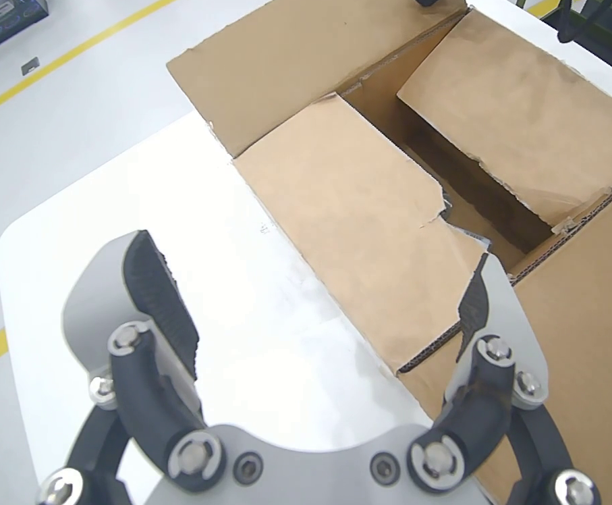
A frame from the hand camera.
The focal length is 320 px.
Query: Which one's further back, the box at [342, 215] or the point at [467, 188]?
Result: the point at [467, 188]
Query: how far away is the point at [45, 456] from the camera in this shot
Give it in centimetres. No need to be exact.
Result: 40 centimetres
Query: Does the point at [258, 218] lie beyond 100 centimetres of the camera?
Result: no
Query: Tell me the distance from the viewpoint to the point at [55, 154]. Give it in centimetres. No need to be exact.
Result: 148 centimetres
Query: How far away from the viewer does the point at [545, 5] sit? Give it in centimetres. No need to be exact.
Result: 135 centimetres
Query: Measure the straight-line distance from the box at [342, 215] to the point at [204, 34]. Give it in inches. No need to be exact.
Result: 73 inches
